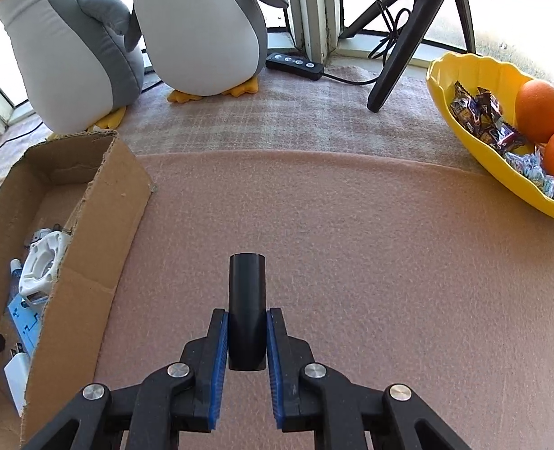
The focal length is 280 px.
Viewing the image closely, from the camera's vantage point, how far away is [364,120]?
0.238 meters

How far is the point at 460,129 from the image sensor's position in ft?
0.542

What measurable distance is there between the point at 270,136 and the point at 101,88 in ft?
0.683

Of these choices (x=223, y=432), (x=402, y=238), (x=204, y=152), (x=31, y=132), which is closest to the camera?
(x=223, y=432)

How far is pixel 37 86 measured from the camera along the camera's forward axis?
0.214m

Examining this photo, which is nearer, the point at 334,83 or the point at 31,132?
the point at 334,83

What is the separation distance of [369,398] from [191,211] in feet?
0.584

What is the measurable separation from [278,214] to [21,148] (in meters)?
0.488

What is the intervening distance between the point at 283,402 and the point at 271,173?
0.174 metres

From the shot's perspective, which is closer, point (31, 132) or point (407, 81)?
point (407, 81)

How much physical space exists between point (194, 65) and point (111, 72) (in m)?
0.106

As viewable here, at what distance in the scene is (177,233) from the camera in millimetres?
199

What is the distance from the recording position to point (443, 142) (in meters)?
0.221

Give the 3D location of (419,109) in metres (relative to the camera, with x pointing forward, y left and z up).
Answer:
(0.244, -0.150, 0.121)

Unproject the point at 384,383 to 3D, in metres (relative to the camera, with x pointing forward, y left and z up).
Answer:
(0.137, -0.066, -0.091)

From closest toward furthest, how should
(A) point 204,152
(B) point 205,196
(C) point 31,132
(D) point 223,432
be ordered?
(D) point 223,432 < (B) point 205,196 < (A) point 204,152 < (C) point 31,132

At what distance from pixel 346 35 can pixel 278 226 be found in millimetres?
260

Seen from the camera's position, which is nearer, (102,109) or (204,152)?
(204,152)

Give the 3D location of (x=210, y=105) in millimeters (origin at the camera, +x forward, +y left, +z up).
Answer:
(273, 68, 128)

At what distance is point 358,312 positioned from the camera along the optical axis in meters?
0.159

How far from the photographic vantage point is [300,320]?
0.161m

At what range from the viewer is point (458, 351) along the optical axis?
0.452ft

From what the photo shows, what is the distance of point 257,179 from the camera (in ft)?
0.702
